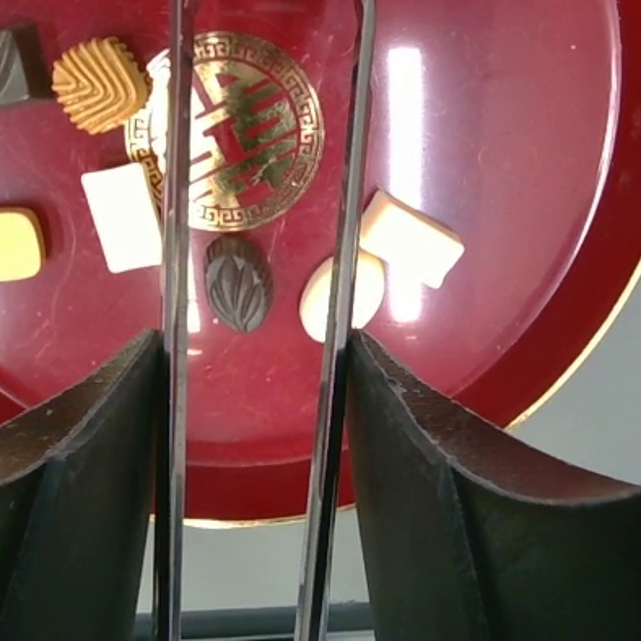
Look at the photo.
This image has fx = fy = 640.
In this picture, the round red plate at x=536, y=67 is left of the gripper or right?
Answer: The round red plate at x=536, y=67 is positioned to the gripper's right.
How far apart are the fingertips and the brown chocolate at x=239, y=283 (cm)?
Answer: The distance separating the brown chocolate at x=239, y=283 from the fingertips is 8.2cm.
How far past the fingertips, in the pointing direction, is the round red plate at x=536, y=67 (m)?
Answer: The fingertips would come level with the round red plate at x=536, y=67 after a forward move of 0.113m.
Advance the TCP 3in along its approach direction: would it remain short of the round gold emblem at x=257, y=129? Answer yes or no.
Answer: Yes
